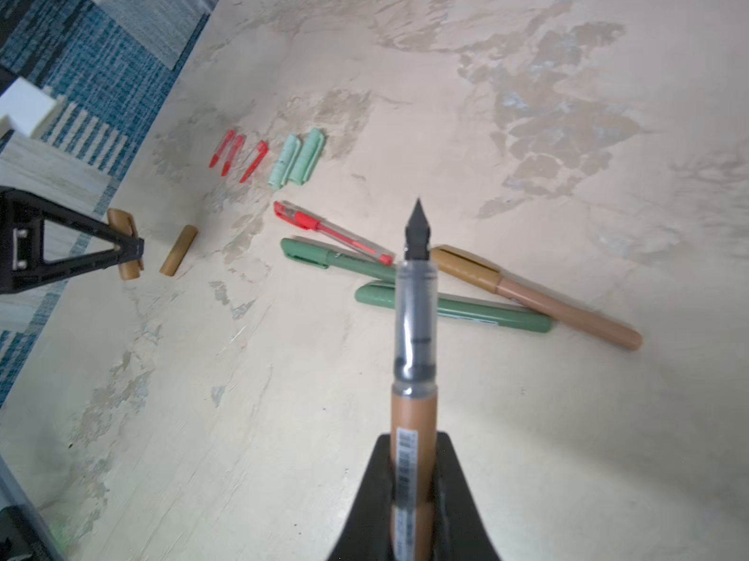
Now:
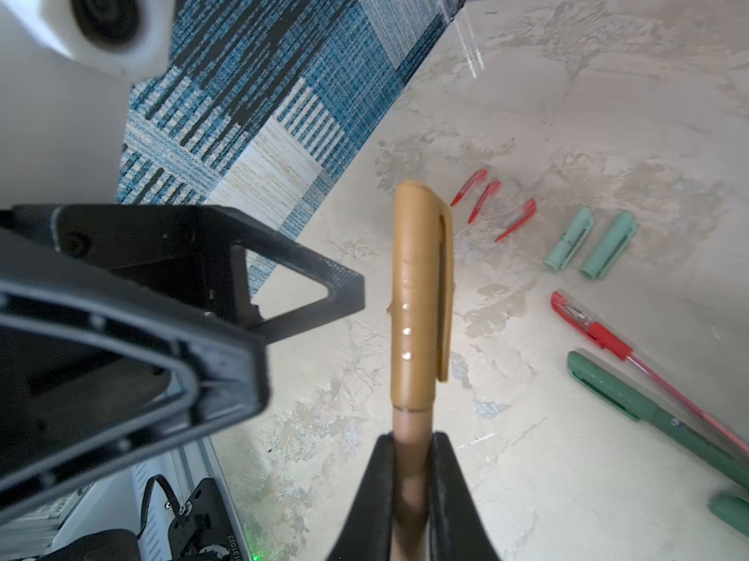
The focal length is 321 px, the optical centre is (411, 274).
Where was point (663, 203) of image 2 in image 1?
[341, 116]
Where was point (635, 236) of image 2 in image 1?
[326, 144]
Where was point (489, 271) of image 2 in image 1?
[238, 208]
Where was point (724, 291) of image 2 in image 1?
[371, 161]
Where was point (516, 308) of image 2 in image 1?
[257, 227]
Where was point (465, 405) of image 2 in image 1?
[225, 316]
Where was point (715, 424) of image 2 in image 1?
[361, 246]
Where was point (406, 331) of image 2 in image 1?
moved
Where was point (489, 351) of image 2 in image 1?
[240, 268]
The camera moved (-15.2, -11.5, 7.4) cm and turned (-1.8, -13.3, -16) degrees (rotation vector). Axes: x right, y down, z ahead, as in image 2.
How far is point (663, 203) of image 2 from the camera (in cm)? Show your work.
In image 1: (341, 116)
Lens distortion: small, but non-square pixels can throw off triangulation
Depth by eye ~ 25.8 cm
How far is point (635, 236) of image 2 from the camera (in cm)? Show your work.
In image 1: (326, 144)
Lens distortion: small, but non-square pixels can throw off triangulation
Depth by eye ~ 25.8 cm
